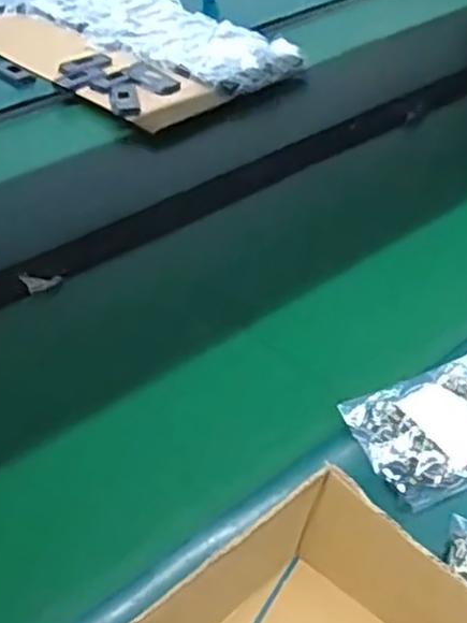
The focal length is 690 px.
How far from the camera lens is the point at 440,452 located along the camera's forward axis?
503 millimetres

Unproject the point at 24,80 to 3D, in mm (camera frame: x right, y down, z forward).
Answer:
(-300, -326, 993)

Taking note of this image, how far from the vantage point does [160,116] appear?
36.11 inches

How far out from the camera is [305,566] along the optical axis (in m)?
0.429

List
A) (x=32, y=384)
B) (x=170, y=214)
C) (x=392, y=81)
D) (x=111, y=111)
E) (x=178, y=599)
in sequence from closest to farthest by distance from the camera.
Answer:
(x=178, y=599) → (x=32, y=384) → (x=170, y=214) → (x=111, y=111) → (x=392, y=81)

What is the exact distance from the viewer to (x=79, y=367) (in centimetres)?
61.7

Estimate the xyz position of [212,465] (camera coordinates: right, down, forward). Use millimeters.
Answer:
(-16, 114, 498)

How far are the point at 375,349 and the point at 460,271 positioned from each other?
0.167m

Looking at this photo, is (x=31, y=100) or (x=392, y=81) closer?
(x=31, y=100)

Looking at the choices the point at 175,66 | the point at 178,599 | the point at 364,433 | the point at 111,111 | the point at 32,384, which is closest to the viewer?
the point at 178,599

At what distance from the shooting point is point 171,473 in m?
0.492

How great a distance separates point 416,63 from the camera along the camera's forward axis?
1.243 meters

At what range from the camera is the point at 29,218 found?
88.1cm

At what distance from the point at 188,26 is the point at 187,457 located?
2.765 ft

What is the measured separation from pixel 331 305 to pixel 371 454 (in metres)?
0.173

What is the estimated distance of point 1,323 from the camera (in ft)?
2.010

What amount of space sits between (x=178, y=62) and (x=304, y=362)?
1.994ft

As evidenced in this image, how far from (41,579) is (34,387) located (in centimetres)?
20.4

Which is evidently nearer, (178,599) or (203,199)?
(178,599)

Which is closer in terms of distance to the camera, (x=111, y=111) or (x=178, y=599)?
(x=178, y=599)

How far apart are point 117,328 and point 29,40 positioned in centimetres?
65.2

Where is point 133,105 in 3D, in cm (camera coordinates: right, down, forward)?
(-13.4, -26.6, 92.5)

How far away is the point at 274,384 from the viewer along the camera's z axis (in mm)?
555
